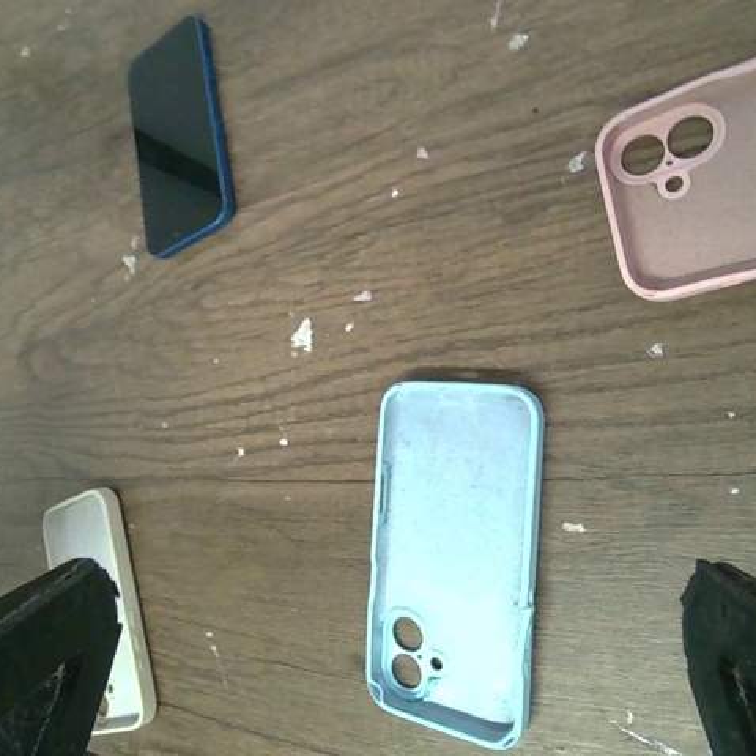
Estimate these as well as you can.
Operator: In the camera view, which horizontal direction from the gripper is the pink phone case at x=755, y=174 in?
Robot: right
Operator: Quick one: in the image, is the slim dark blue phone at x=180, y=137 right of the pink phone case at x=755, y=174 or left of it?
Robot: left
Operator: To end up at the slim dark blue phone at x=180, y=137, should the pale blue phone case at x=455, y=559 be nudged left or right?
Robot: left
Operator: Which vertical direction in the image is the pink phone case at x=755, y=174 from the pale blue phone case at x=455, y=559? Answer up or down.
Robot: up
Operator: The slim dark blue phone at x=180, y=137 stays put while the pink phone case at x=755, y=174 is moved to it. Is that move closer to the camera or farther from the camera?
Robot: farther
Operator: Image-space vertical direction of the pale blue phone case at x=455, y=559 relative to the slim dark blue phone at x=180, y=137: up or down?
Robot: down
